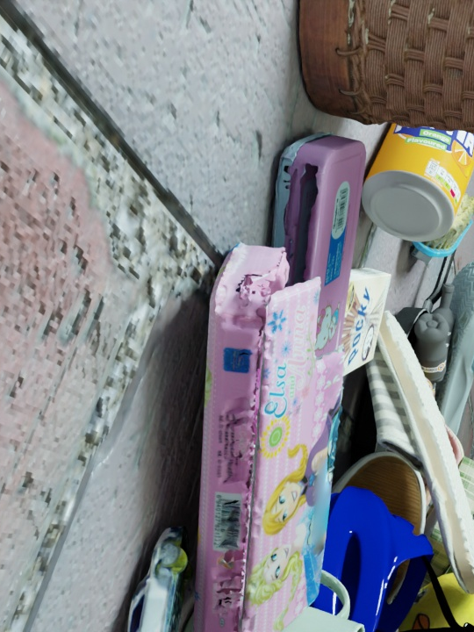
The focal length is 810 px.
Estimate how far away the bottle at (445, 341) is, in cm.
91.6
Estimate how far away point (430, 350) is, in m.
0.860
